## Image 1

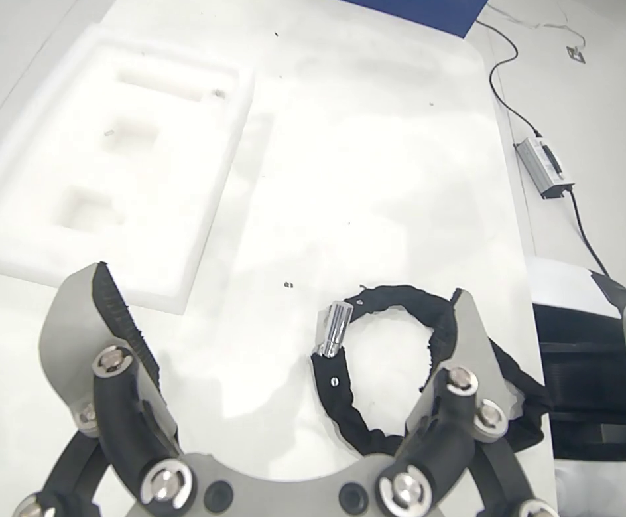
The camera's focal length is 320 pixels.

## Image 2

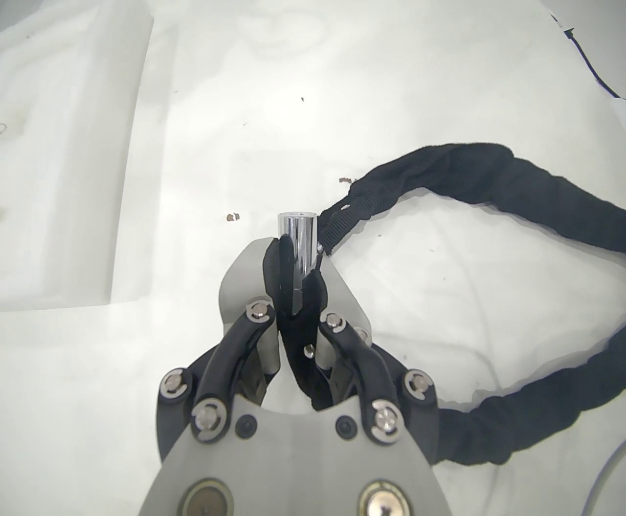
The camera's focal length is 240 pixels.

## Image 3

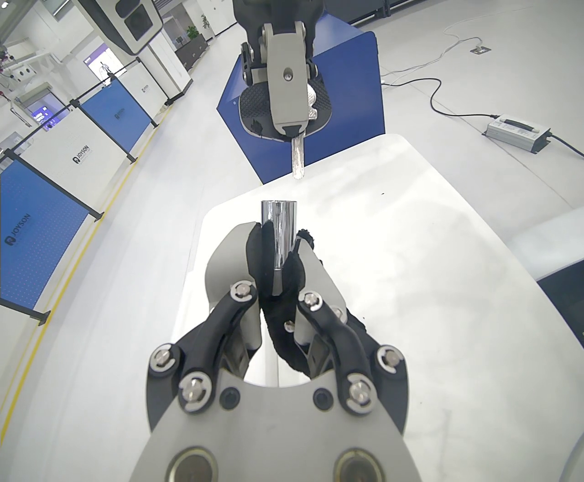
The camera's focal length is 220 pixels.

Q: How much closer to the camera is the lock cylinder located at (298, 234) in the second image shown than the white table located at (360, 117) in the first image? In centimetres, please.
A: 33.7 cm
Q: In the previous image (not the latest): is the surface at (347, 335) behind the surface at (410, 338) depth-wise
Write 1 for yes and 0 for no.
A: 0
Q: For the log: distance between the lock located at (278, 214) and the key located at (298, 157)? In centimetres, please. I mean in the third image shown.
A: 4.9 cm
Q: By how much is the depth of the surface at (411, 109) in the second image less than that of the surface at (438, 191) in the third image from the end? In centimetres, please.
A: 26.1 cm
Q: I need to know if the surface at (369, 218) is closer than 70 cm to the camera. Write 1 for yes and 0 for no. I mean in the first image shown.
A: 1
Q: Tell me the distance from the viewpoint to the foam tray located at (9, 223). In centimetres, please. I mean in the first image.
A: 24.3 cm
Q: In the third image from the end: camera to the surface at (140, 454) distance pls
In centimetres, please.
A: 6.2 cm
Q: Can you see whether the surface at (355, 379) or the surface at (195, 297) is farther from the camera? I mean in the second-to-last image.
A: the surface at (195, 297)
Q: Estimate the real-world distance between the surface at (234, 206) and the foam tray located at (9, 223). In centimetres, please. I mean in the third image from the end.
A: 20.2 cm
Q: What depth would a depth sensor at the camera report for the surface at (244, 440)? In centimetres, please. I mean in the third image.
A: 5.1 cm
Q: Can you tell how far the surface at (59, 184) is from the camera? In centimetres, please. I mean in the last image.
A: 255.8 cm
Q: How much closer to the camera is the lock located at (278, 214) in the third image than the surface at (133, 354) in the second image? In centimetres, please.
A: 3.2 cm
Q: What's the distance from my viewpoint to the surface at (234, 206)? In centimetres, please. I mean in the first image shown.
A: 34.3 cm
